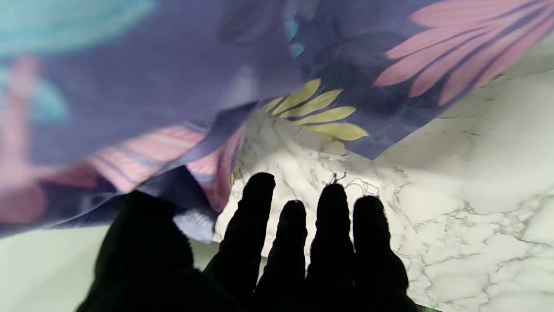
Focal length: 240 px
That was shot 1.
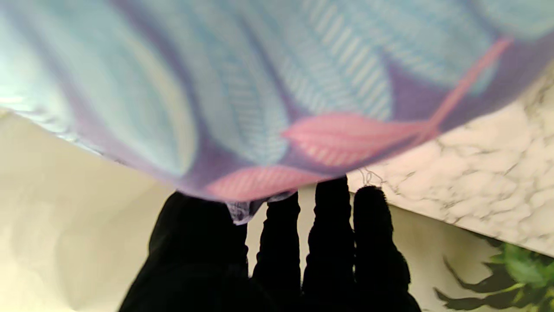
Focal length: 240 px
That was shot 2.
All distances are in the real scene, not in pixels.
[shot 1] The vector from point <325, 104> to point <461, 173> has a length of 4.8 inches.
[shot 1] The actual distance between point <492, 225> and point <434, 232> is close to 1.9 inches.
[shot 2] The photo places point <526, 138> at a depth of 8.5 inches.
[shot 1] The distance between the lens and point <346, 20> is 4.6 inches.
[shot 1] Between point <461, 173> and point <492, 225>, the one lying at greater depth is point <492, 225>.
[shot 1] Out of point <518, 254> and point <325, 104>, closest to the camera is point <325, 104>.
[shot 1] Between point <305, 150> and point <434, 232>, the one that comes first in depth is point <305, 150>.
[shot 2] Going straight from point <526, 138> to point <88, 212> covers 24.7 inches.
